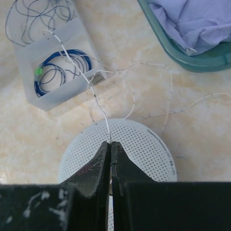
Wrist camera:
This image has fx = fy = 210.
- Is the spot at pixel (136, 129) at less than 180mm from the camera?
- nope
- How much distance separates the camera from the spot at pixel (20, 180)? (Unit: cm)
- approx. 45.3cm
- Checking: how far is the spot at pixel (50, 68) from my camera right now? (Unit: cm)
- approx. 50.7cm
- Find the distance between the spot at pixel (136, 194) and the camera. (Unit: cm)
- approx. 3.3cm
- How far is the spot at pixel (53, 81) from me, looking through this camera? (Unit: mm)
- approx. 494mm
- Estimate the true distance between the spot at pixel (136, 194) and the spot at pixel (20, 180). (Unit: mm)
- approx. 487mm
